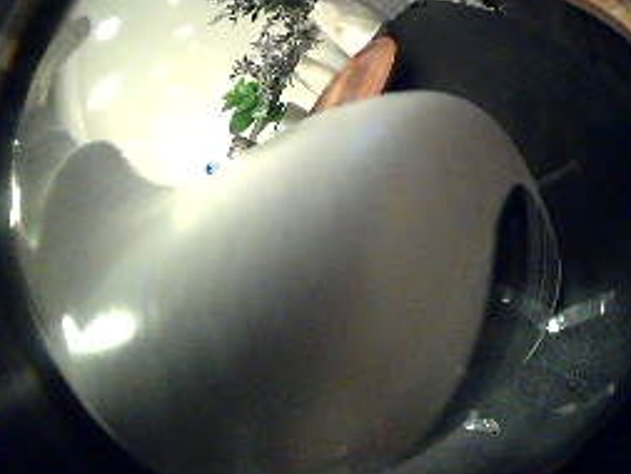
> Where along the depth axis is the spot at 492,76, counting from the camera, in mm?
That's 71 mm.
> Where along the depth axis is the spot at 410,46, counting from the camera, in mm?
That's 169 mm.
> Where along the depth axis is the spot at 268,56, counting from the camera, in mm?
That's 275 mm.
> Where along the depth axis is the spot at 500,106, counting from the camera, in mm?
That's 72 mm.
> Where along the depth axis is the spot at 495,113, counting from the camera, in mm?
That's 77 mm.
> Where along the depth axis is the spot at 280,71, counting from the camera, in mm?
That's 305 mm.
